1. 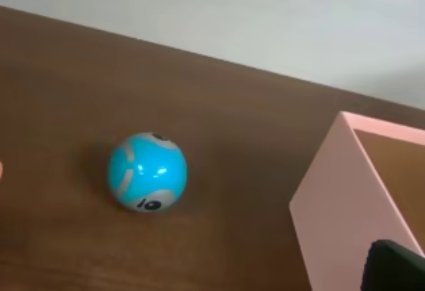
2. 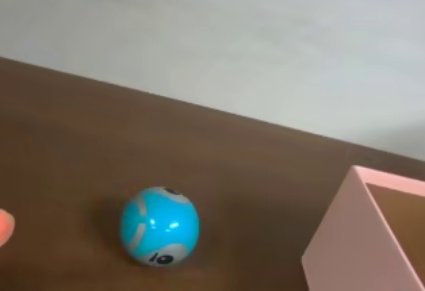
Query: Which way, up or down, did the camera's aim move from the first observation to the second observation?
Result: up
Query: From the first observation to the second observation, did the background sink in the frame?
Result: yes
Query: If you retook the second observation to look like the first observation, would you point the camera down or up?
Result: down
